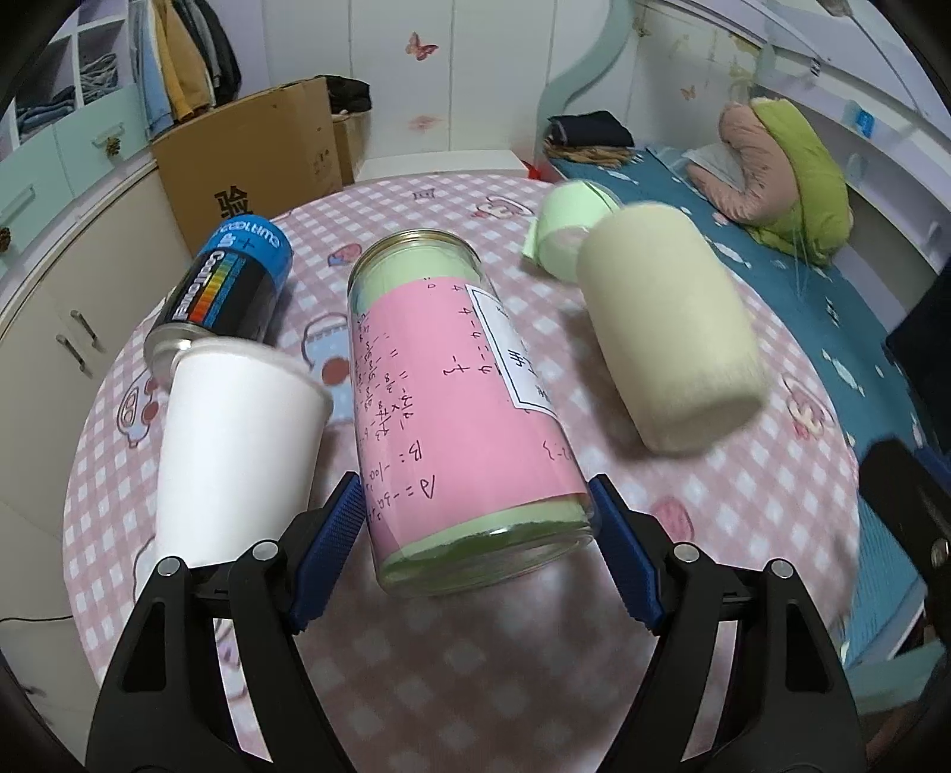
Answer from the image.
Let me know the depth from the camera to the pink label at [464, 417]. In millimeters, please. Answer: 91 millimeters
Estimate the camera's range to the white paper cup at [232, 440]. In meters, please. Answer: 0.093 meters
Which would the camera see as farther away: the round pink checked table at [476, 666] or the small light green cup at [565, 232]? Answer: the small light green cup
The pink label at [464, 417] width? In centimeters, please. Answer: 5.5 centimeters
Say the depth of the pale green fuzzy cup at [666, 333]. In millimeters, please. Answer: 122 millimeters
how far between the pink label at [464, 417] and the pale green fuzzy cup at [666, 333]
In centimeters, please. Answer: 8.5 centimeters
